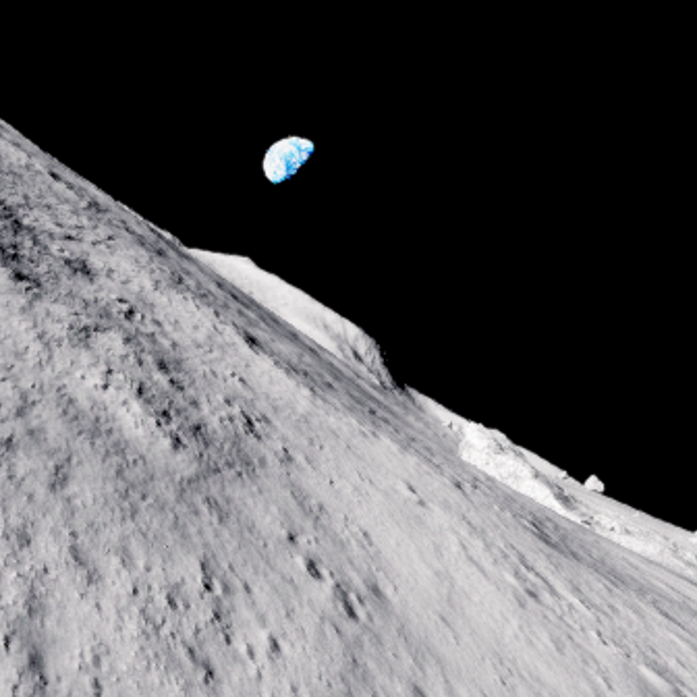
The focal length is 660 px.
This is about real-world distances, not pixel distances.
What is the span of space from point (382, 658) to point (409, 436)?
1207 inches

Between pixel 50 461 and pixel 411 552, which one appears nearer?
pixel 50 461

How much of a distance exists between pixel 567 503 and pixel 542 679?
187ft

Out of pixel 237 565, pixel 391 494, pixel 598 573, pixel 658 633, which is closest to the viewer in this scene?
pixel 237 565

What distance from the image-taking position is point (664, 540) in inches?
3159

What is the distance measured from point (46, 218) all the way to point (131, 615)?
1135 inches

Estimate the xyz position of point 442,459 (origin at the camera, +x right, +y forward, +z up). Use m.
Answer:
(5.29, 43.02, -6.50)

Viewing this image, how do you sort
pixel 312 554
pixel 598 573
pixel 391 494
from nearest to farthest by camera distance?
1. pixel 312 554
2. pixel 391 494
3. pixel 598 573

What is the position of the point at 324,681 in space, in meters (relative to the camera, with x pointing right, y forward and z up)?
(-0.56, 12.55, -5.80)

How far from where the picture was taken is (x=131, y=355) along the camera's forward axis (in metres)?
21.4

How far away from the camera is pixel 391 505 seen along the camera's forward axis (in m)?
24.5

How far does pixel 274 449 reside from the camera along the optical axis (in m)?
22.2

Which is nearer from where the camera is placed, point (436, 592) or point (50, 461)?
point (50, 461)

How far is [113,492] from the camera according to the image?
13.2 metres

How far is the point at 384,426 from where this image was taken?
138 ft

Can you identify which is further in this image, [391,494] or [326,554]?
[391,494]

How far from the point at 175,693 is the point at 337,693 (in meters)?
3.58

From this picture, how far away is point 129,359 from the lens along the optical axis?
68.6ft

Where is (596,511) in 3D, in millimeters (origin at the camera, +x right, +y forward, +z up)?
(25431, 79180, -16789)

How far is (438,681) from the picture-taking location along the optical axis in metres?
15.2

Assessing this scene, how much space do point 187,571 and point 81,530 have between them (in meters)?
2.20

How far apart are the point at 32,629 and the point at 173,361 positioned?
1544 cm

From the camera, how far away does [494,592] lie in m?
22.4
